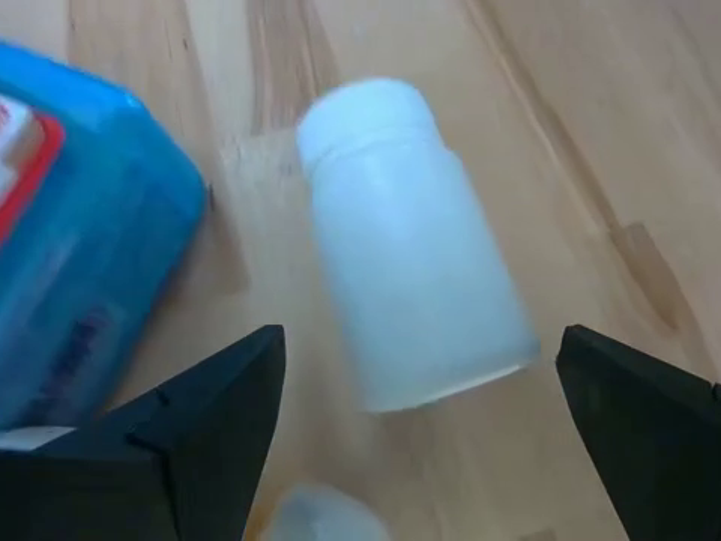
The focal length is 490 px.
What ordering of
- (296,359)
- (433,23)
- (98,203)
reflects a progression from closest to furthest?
(98,203) < (296,359) < (433,23)

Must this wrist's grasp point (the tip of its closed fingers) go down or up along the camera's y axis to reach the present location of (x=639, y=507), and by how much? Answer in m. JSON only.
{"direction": "down", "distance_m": 0.021}

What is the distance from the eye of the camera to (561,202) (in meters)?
0.139

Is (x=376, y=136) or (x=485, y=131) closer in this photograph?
(x=376, y=136)

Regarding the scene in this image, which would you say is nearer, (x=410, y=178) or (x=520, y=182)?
(x=410, y=178)

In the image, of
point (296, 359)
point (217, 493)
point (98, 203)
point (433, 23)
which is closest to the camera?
point (217, 493)

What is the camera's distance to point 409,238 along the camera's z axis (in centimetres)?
10.4

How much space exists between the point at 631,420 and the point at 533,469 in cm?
4.4

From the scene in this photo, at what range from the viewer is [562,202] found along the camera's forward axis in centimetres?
13.9

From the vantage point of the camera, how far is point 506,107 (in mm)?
152

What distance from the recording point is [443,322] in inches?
3.84

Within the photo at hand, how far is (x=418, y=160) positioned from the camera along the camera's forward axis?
11.2 centimetres

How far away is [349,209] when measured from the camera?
11.0cm

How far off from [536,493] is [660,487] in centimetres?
4.7

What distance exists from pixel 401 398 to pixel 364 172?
0.164ft

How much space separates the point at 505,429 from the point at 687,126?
108 mm

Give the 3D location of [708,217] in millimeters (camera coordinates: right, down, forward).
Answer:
(99, -15, 133)

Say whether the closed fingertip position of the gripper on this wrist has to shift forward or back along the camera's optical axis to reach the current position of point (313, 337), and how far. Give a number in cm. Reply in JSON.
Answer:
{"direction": "forward", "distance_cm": 2.4}

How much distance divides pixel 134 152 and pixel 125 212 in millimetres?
14

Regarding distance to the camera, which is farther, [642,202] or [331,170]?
[642,202]

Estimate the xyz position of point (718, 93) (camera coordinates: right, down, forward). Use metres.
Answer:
(0.113, -0.056, 0.146)

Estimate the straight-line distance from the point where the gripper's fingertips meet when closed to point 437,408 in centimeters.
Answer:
2.2

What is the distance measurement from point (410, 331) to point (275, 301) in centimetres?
5.1

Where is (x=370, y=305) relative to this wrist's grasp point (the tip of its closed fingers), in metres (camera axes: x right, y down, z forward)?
(-0.015, -0.011, -0.005)

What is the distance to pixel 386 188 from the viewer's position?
0.108 m

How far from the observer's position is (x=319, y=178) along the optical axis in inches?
4.60

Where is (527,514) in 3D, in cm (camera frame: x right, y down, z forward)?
(4.0, 5.8, 11.3)
